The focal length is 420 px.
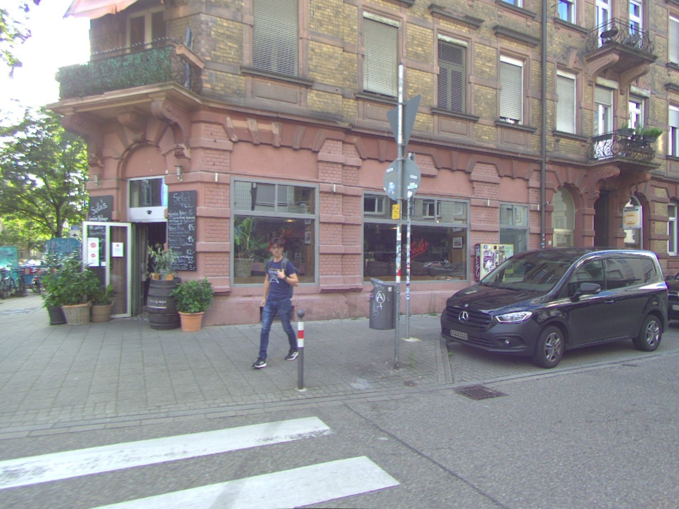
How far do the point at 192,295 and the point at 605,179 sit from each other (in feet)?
47.1

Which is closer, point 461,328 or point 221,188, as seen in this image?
point 461,328

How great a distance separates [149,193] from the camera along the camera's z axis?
1331 centimetres

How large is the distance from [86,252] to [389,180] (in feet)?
22.4

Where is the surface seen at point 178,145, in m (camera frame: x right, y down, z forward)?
(-3.28, -2.13, 8.44)

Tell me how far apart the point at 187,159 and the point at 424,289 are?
6673mm

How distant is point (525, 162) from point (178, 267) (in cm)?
1064

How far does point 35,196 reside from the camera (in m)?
33.9

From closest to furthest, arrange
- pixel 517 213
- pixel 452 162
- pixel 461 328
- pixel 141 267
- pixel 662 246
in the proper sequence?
pixel 461 328
pixel 141 267
pixel 452 162
pixel 517 213
pixel 662 246

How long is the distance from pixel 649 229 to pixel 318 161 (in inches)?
541

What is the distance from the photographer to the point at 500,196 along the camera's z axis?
12.7m

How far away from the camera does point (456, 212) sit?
12380 millimetres

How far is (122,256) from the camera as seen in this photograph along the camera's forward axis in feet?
30.9

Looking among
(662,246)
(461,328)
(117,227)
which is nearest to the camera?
(461,328)

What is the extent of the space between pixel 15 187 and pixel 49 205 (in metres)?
4.23

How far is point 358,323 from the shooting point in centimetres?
892

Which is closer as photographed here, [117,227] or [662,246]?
[117,227]

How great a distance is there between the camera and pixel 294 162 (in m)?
9.62

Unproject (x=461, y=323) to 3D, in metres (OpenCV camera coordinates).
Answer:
(1.94, 1.06, 6.73)

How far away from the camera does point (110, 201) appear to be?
9.30 metres

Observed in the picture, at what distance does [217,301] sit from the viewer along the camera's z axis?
864cm

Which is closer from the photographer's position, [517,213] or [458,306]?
[458,306]

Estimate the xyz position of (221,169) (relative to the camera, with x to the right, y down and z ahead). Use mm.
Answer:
(-2493, -1719, 8781)
